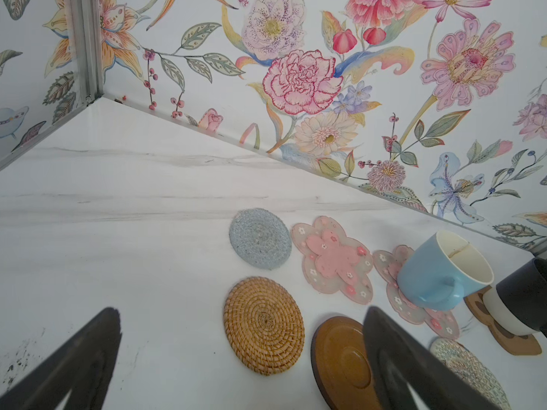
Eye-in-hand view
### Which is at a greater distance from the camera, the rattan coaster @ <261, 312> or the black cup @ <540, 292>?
black cup

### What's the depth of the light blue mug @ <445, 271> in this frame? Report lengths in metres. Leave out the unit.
0.350

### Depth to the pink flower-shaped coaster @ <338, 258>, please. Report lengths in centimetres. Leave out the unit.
43.1

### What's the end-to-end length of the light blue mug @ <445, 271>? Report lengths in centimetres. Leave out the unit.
12.3

